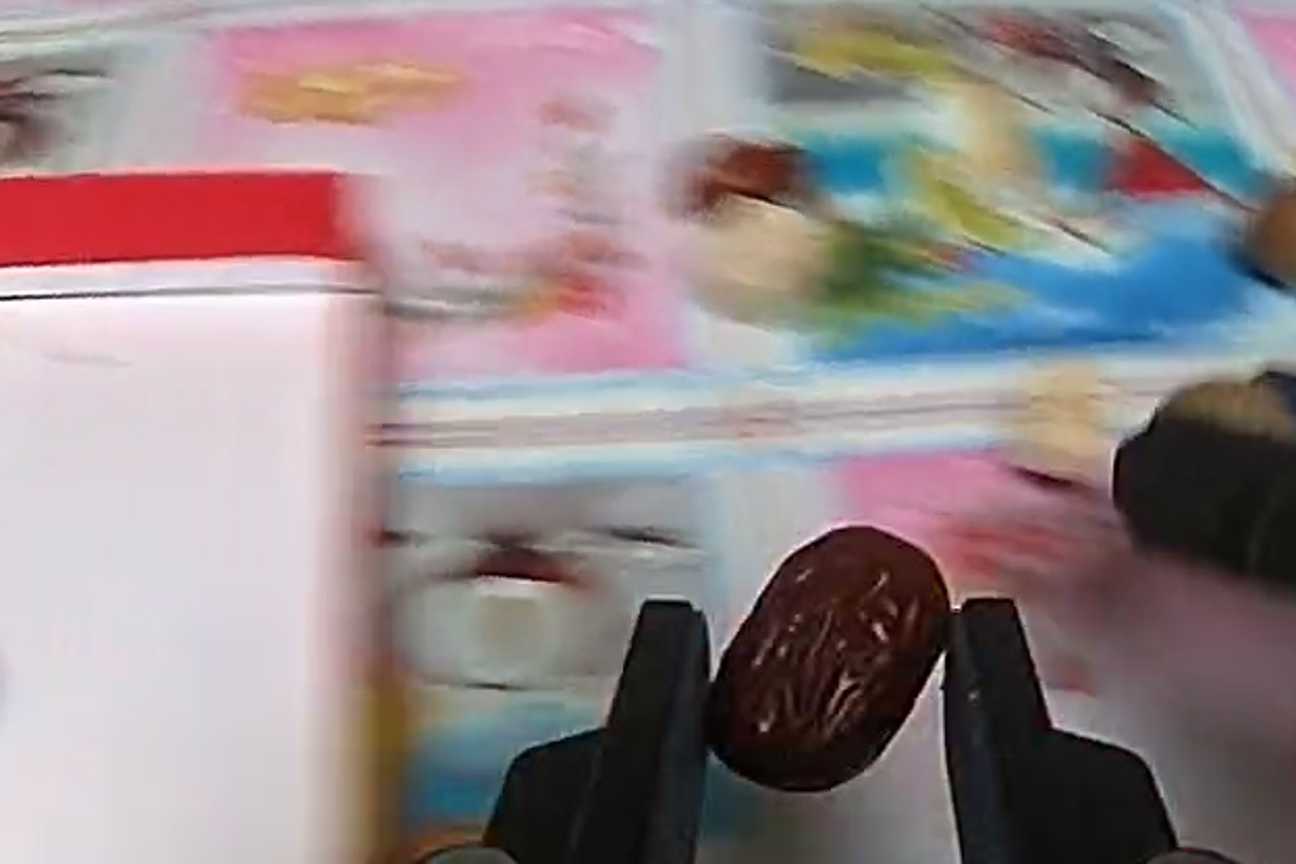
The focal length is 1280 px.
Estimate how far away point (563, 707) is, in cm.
19.6
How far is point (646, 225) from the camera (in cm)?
27.5
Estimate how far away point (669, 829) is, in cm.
8.8
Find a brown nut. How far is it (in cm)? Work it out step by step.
Pixel: (825, 673)
Endpoints: (748, 614), (910, 708)
Apparent span = √((910 - 748)² + (708 - 614)²) = 187 px
True span ≈ 1.7 cm
Depth = focal length × true span / apparent span = 1280 × 1.7 / 187 = 11.6 cm
